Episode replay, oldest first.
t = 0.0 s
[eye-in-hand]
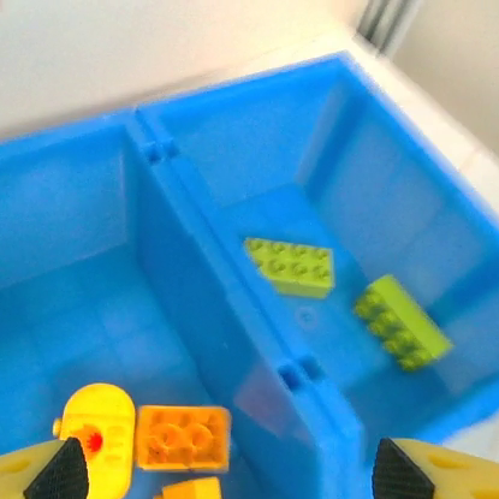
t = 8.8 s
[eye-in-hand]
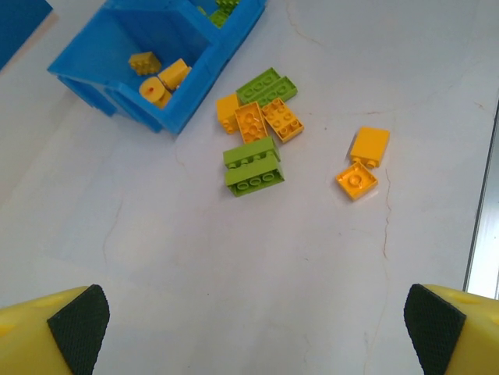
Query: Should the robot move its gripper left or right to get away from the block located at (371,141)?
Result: left
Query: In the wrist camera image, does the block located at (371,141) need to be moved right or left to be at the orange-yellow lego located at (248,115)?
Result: left
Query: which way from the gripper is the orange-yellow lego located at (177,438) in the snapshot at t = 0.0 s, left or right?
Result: left
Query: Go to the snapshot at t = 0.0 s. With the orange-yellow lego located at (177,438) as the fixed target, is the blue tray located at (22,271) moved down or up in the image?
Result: down
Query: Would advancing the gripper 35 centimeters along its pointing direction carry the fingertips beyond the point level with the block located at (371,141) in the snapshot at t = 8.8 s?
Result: yes
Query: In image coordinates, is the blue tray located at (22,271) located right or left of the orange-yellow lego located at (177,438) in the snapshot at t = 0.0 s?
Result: left
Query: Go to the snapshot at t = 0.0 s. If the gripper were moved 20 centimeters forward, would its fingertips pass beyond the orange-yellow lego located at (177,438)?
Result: yes
